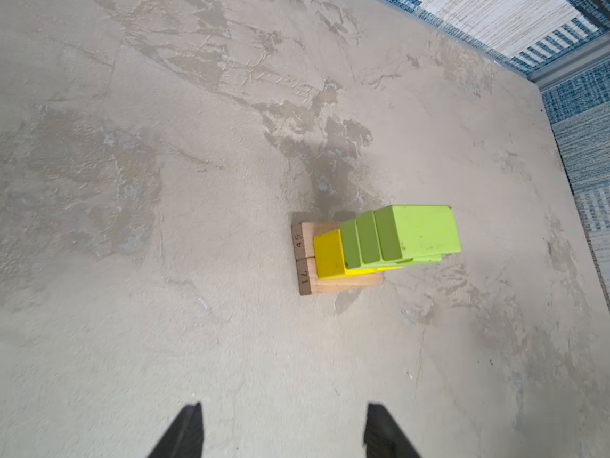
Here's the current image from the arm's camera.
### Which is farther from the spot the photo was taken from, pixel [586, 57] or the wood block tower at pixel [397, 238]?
Pixel [586, 57]

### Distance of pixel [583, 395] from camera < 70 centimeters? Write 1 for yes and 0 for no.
1

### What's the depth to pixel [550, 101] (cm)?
69.8 centimeters

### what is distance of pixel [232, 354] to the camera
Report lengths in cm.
23.6 centimeters

